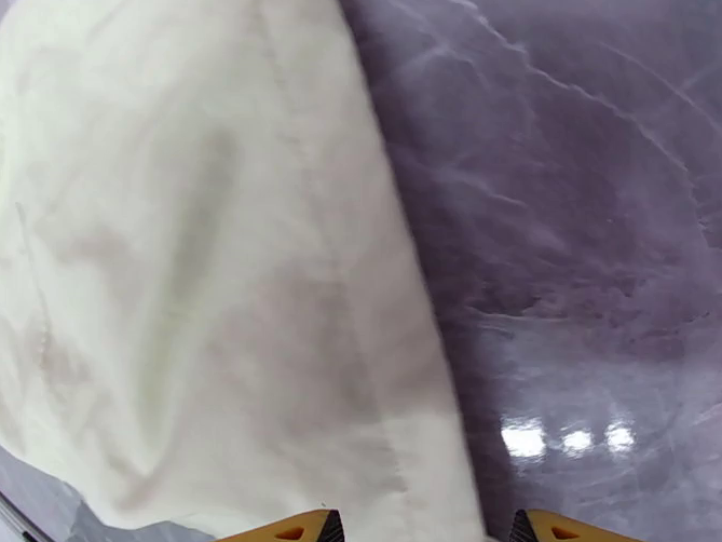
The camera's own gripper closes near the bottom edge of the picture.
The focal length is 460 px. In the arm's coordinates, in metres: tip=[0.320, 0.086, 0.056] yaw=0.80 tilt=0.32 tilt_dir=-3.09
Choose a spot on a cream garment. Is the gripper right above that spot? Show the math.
Cream garment: pixel (228, 238)
Spot straight below the gripper: (470, 425)
Error right in the picture ≈ -0.071 m
Error up in the picture ≈ 0.057 m
Picture right, in the arm's axes = (cos(yaw), sin(yaw)) = (cos(0.80), sin(0.80)) = (0.697, 0.717)
Picture up, in the arm's axes = (-sin(yaw), cos(yaw)) = (-0.717, 0.697)
Move = error right × picture right + error up × picture up = -0.071 × (0.697, 0.717) + 0.057 × (-0.717, 0.697) = (-0.090, -0.011) m
Target = tip + move = (0.320, 0.086) + (-0.090, -0.011) = (0.230, 0.075) m
Distance to move = √((-0.090)² + (-0.011)²) = 0.091 m
Lined up (within 0.02 m)? 0.091 ≥ 0.02, so no
